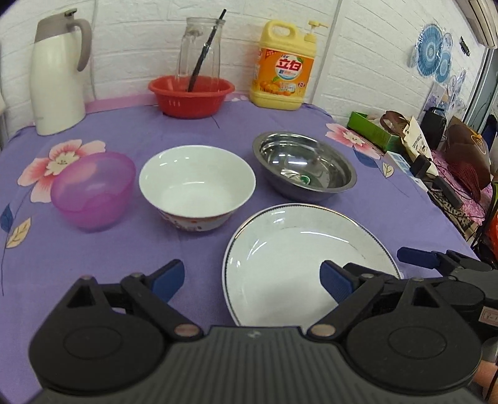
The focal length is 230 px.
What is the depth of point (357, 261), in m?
0.225
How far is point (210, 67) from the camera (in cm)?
40.4
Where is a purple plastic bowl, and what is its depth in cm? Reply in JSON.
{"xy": [93, 189], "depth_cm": 23.1}
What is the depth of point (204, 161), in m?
0.256
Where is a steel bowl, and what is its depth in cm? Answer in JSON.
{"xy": [303, 164], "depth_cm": 33.1}
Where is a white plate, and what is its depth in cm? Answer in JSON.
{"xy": [307, 263], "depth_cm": 21.9}
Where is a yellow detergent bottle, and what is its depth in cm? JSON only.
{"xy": [285, 69], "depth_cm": 48.7}
